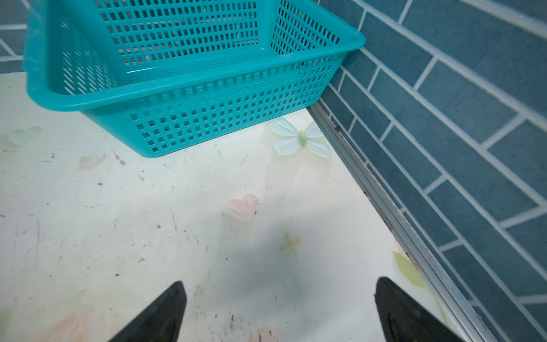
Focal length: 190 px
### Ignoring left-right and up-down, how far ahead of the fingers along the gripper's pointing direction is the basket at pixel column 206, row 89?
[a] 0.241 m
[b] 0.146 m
b

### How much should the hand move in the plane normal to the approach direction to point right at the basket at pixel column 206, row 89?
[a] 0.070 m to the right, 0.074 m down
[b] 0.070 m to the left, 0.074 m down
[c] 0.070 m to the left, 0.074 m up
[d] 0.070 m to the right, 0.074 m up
c

